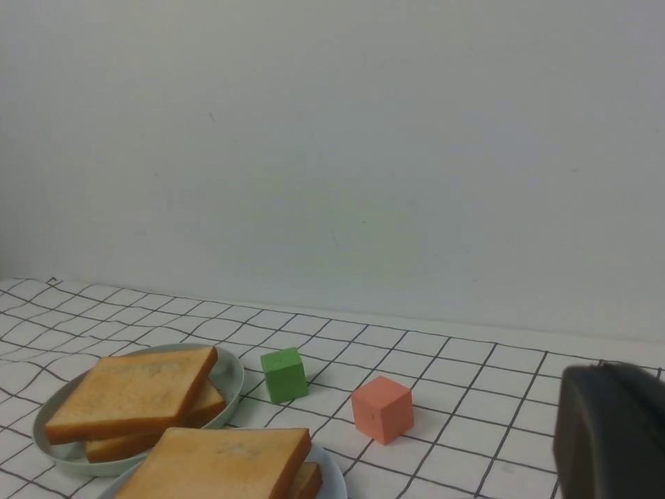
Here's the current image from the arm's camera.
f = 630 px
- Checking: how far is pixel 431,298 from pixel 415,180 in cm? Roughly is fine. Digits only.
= 13
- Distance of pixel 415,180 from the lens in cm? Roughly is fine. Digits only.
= 64
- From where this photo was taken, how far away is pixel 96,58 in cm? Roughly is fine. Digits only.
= 76
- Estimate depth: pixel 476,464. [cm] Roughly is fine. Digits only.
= 47
